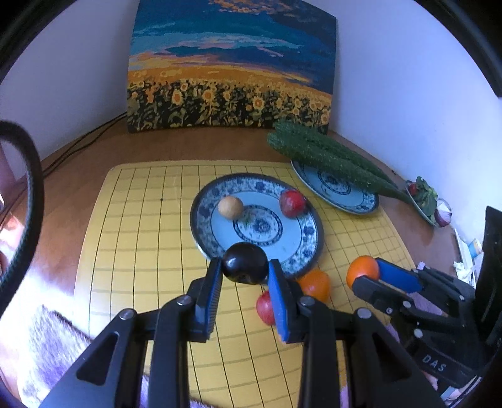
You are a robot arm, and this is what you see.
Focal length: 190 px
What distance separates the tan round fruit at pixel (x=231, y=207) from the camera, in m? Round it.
0.20 m, roughly.
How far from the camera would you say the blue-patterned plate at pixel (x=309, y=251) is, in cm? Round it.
Estimated at 19 cm.
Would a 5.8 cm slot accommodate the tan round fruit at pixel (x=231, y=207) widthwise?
yes
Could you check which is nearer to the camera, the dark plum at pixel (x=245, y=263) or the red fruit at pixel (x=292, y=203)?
Closer: the dark plum
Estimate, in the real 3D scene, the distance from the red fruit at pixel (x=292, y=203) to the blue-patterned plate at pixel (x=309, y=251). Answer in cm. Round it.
I'd say 6 cm.
